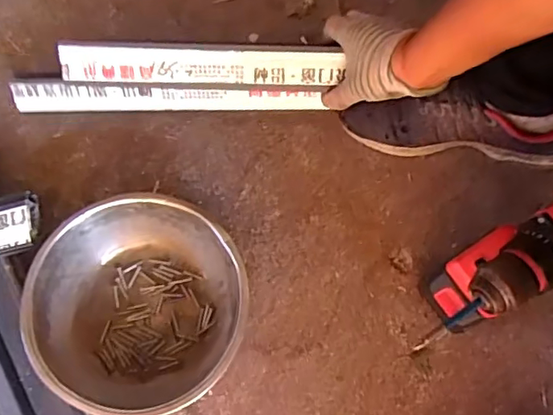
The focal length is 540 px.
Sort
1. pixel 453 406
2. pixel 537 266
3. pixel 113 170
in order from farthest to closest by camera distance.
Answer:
pixel 113 170 > pixel 453 406 > pixel 537 266

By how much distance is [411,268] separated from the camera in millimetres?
659

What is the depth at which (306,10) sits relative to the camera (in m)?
0.766

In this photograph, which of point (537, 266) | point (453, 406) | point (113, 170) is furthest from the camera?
point (113, 170)

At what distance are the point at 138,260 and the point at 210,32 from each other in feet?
1.104

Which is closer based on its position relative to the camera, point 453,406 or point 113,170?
point 453,406

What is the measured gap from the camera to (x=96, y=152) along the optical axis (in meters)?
0.700

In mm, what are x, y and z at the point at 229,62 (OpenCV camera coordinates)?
(-54, -166, 629)

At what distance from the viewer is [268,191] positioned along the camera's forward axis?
27.17 inches

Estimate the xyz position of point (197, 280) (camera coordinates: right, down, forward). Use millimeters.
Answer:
(-95, 87, 646)

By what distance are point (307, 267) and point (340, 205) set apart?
0.090 m

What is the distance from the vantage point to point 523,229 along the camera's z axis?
43.4cm

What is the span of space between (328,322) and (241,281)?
0.126m

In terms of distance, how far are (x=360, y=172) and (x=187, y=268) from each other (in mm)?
248

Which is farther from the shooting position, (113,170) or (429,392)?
(113,170)

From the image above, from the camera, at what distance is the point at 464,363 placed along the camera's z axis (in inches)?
24.53

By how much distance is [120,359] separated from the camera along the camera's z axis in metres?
0.612

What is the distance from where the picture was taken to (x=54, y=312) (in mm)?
592

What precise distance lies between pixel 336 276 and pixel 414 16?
373 mm

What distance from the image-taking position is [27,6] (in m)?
0.768

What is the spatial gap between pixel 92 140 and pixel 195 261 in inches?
8.46

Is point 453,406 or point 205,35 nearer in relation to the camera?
point 453,406

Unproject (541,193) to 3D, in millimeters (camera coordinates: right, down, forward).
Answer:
(332, -17, 706)
